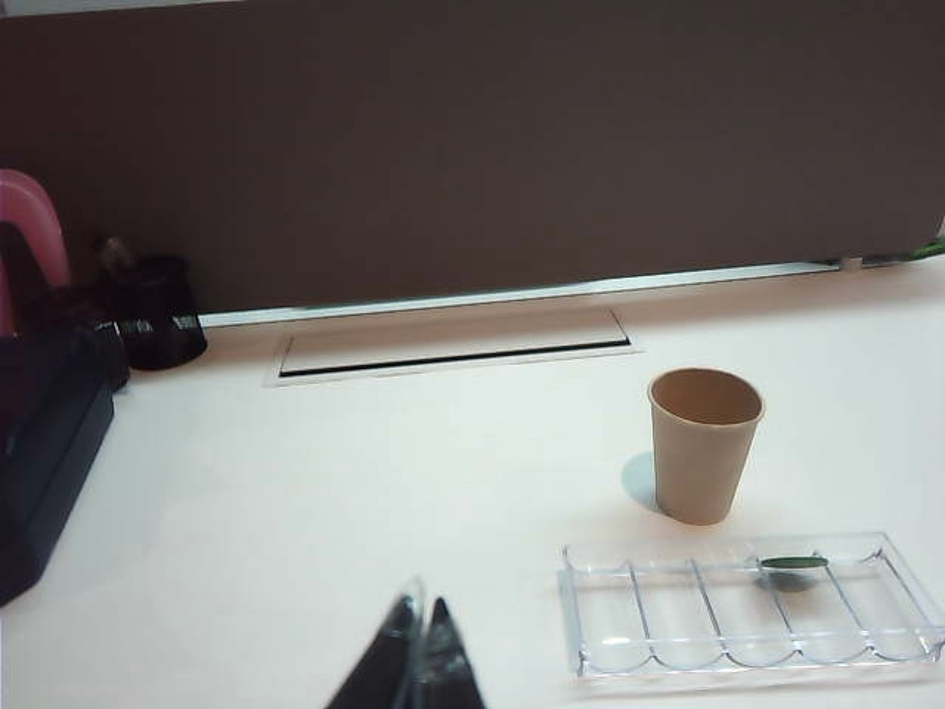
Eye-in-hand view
Question: Which of these is nearer to the robot's fingertips: the tray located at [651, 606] or the cup located at [706, 409]?
Answer: tray

